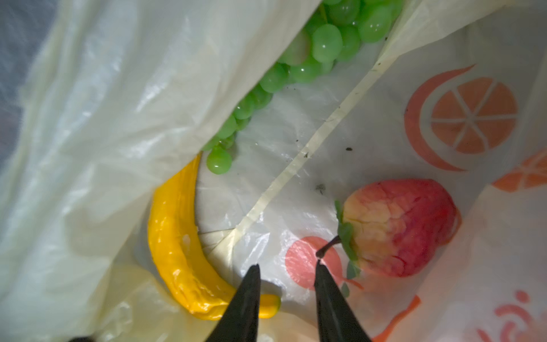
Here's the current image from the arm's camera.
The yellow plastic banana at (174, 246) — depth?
~141mm
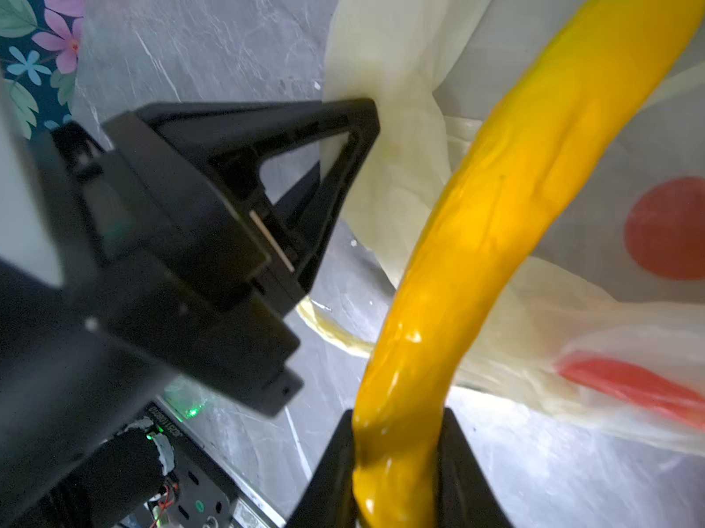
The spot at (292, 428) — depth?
~250mm
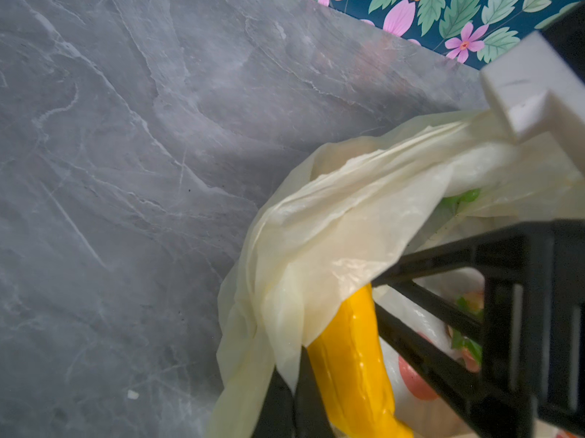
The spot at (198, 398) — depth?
~138mm
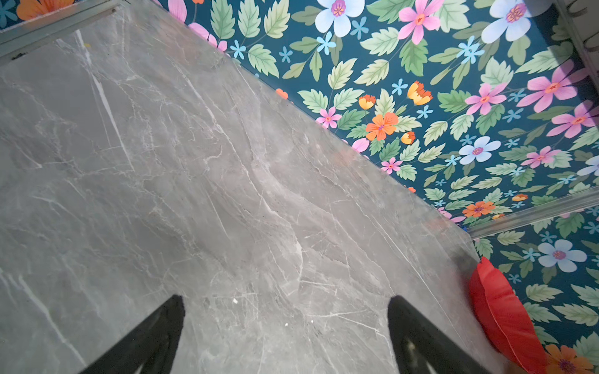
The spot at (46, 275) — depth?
~165mm
